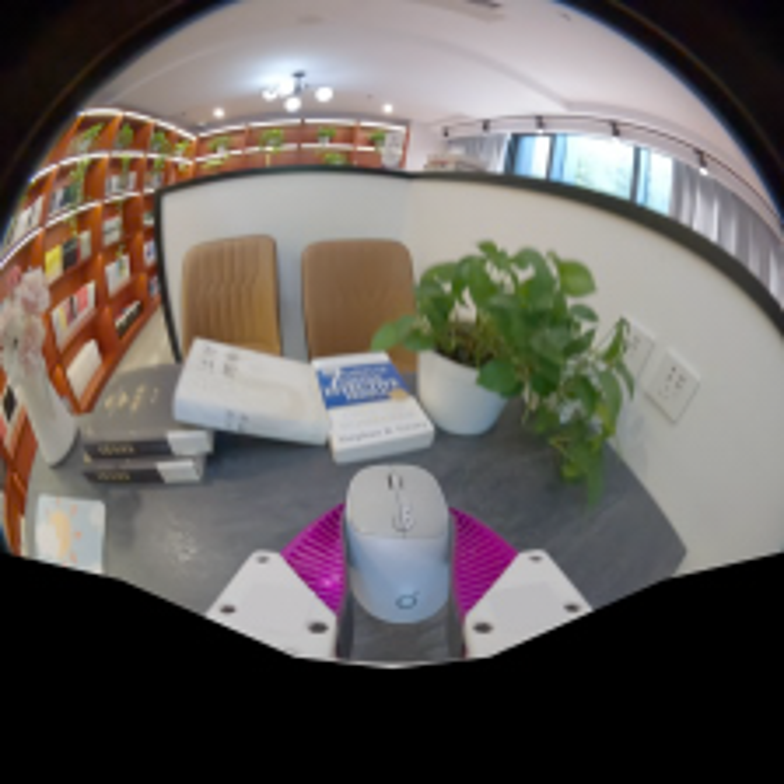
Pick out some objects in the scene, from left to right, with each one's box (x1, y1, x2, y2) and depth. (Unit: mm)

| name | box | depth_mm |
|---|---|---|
| white book | [175, 340, 329, 444] | 350 |
| brown chair | [182, 234, 280, 357] | 1023 |
| brown chair | [301, 238, 416, 371] | 962 |
| white book | [312, 354, 434, 466] | 433 |
| green potted plant | [371, 242, 634, 500] | 378 |
| white flower vase | [416, 350, 508, 434] | 416 |
| gray curtain | [448, 133, 511, 172] | 2681 |
| white wall socket | [623, 318, 654, 378] | 395 |

